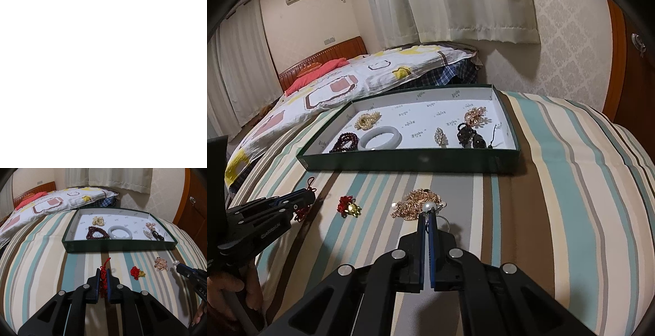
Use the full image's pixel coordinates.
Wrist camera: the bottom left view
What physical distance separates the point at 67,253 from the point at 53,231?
0.120m

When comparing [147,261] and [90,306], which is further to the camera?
[147,261]

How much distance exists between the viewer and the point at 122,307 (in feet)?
0.161

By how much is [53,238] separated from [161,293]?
295mm

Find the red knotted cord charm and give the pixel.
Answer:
[103,279]

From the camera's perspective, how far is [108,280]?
3.34 inches

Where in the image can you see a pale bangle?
(120,232)

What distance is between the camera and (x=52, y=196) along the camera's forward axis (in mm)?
604

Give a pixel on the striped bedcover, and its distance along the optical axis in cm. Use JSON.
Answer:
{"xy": [39, 258], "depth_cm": 14.7}

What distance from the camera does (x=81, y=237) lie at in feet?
0.665

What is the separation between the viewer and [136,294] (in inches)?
2.52

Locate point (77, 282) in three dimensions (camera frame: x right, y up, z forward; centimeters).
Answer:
(-4.5, -5.4, 12.5)

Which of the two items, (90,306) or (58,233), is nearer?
(90,306)

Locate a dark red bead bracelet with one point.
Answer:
(97,233)

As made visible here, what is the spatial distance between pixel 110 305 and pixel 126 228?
204 mm

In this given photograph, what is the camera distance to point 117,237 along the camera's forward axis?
7.74 inches

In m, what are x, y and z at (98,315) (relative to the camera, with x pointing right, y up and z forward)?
(-0.008, -0.096, 0.090)

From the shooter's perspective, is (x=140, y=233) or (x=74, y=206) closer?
(x=140, y=233)

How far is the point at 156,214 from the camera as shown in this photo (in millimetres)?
663

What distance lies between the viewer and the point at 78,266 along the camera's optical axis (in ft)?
0.484

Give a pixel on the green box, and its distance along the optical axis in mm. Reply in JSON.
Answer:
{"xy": [118, 246], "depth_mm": 165}
